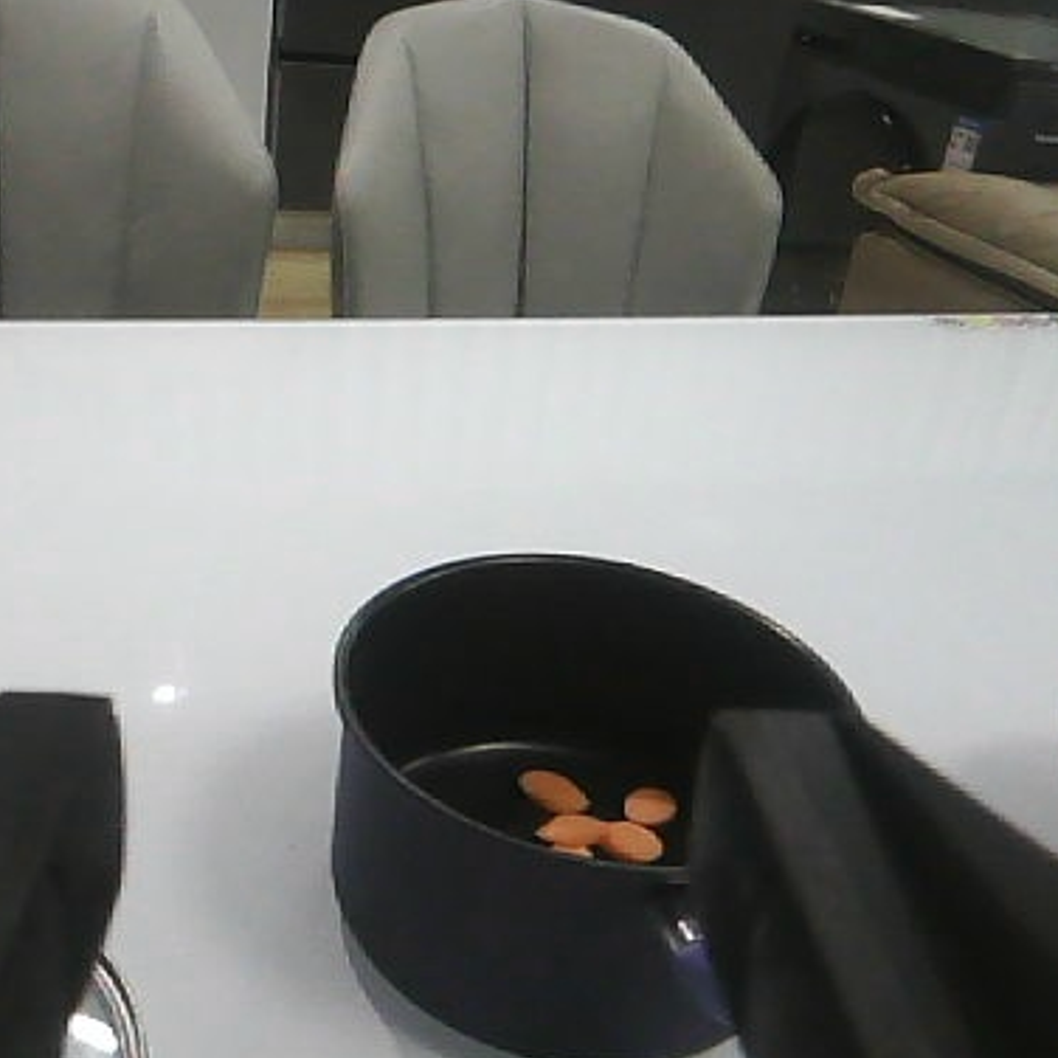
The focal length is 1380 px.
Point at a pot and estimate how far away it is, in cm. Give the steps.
Position in the image: (485, 671)
Edge pixels: (459, 1032), (638, 567)
Span in the image = sqrt((638 - 459)^2 + (1032 - 567)^2) = 498 px
True span: about 17.1 cm
Depth = focal length * true span / span in the image = 1380 * 17.1 / 498 = 47.4 cm
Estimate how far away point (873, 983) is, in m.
0.083
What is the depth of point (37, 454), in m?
0.732
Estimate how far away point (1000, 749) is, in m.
0.582
